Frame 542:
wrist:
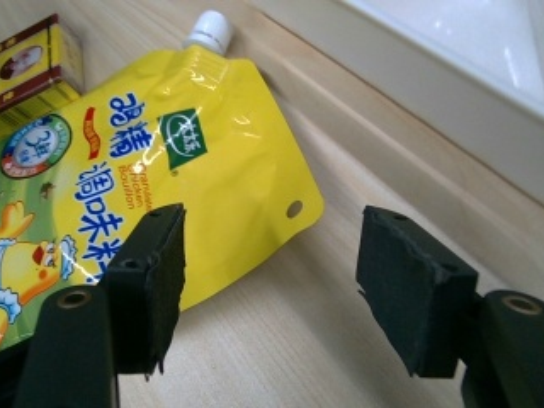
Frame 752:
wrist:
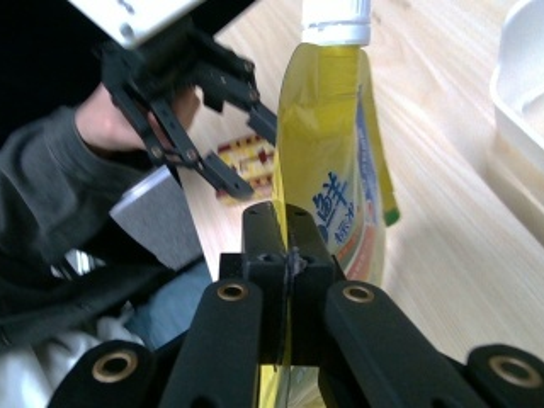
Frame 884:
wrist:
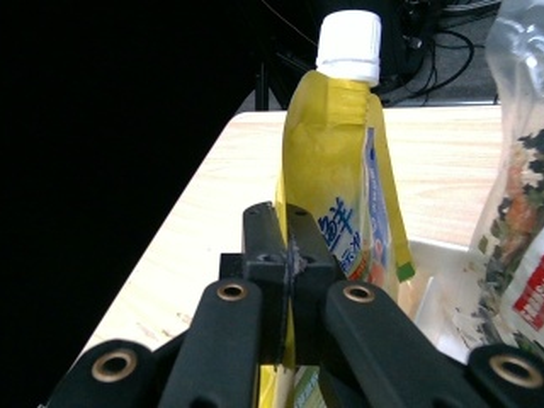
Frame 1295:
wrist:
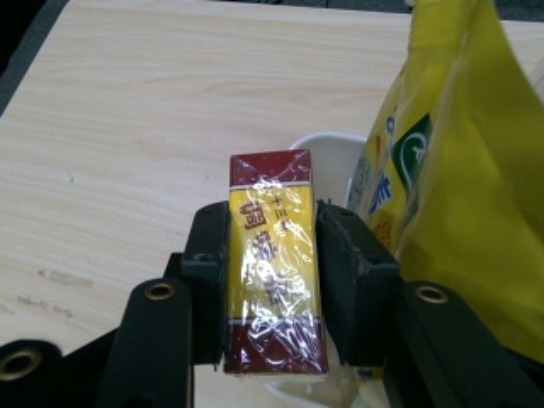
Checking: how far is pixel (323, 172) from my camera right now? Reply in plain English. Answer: The camera sees pixel (323, 172) at a depth of 230 mm.
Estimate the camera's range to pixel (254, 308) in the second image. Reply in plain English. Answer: Seen from the camera, pixel (254, 308) in the second image lies at a depth of 67 mm.
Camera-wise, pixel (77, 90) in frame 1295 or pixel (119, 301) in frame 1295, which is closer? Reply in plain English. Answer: Of the two, pixel (77, 90) in frame 1295 and pixel (119, 301) in frame 1295, the one nearest the camera is pixel (119, 301) in frame 1295.
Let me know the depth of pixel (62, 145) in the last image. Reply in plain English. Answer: The distance between the lens and pixel (62, 145) in the last image is 329 mm.
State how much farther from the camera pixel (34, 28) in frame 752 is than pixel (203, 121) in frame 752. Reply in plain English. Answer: The extra depth of pixel (34, 28) in frame 752 over pixel (203, 121) in frame 752 is 375 mm.
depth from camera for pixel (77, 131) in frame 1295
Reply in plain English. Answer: Relative to the camera, pixel (77, 131) in frame 1295 sits at a depth of 335 mm.
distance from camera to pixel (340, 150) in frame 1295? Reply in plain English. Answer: Measured from the camera, pixel (340, 150) in frame 1295 is 217 mm away.
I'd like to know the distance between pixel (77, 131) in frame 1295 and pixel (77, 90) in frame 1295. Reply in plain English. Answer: Pixel (77, 131) in frame 1295 and pixel (77, 90) in frame 1295 are 50 mm apart.
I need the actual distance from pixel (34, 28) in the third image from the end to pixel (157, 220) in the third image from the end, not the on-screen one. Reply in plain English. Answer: Pixel (157, 220) in the third image from the end lies at a distance from pixel (34, 28) in the third image from the end of about 687 mm.
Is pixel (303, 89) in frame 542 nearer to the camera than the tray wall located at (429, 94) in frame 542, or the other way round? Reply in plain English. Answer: In the comparison between the tray wall located at (429, 94) in frame 542 and pixel (303, 89) in frame 542, the closer to the camera is the tray wall located at (429, 94) in frame 542.
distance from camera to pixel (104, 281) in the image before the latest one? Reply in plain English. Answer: The estimated depth of pixel (104, 281) in the image before the latest one from the camera is 1060 mm.
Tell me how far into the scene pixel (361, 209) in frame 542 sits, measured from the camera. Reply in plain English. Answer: Pixel (361, 209) in frame 542 appears at a camera distance of 152 mm.
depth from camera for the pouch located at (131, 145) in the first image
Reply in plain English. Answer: In camera coordinates, the pouch located at (131, 145) in the first image has a depth of 169 mm.
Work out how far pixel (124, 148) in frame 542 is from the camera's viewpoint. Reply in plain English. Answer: Pixel (124, 148) in frame 542 has a depth from the camera of 169 mm.
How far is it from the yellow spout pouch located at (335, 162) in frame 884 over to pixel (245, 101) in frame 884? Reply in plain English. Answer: As the crow flies, the yellow spout pouch located at (335, 162) in frame 884 to pixel (245, 101) in frame 884 is 1365 mm.
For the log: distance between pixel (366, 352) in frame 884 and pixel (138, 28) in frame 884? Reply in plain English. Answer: The estimated distance from pixel (138, 28) in frame 884 to pixel (366, 352) in frame 884 is 1157 mm.
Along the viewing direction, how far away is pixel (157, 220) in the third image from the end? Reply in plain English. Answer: The distance from the camera to pixel (157, 220) in the third image from the end comes out to 1289 mm.
